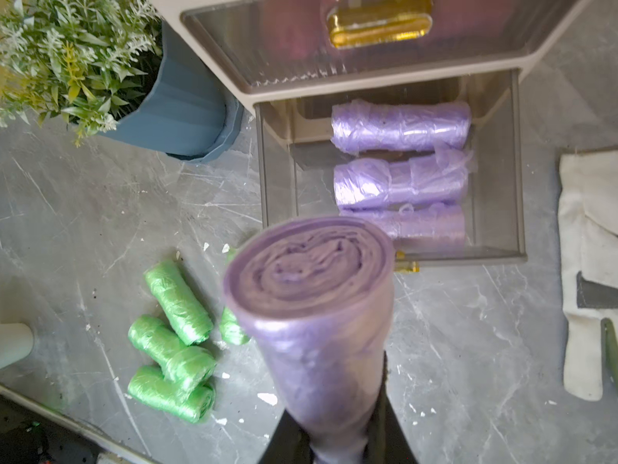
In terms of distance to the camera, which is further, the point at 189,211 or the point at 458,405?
the point at 189,211

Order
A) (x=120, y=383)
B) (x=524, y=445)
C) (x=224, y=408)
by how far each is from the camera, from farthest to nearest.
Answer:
(x=120, y=383)
(x=224, y=408)
(x=524, y=445)

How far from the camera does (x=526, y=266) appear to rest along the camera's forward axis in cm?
27.9

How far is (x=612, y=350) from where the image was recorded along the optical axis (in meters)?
0.244

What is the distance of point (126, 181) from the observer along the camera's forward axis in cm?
41.7

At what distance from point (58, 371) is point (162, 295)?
229mm

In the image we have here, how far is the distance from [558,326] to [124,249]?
0.573 m

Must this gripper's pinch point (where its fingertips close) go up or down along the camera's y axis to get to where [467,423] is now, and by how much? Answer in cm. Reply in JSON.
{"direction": "down", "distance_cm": 15.6}

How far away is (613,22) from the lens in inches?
10.81

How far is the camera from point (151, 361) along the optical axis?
0.386 m

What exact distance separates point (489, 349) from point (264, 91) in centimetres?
34.0

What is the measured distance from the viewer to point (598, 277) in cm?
25.2

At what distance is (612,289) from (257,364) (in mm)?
419

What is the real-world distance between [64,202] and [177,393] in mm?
331

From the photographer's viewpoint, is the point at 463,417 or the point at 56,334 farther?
the point at 56,334

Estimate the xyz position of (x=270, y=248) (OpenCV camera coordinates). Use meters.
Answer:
(-0.010, 0.004, 0.074)

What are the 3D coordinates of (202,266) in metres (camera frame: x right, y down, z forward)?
(-0.144, 0.046, 0.378)

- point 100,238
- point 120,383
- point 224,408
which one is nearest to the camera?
point 224,408

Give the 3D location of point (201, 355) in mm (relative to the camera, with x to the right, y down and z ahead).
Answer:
(-133, 145, 343)

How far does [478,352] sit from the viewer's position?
286mm

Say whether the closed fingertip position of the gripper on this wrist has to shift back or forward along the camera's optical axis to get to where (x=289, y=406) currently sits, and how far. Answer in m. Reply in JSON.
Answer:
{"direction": "back", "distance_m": 0.025}

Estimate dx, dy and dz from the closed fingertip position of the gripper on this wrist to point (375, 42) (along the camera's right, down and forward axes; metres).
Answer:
(0.024, -0.141, 0.036)

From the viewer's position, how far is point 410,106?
0.205 m

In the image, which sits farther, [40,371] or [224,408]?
[40,371]

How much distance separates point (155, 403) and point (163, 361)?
4.8 centimetres

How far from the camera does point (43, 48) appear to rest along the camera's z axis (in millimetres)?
214

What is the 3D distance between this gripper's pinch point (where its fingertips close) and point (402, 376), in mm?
260
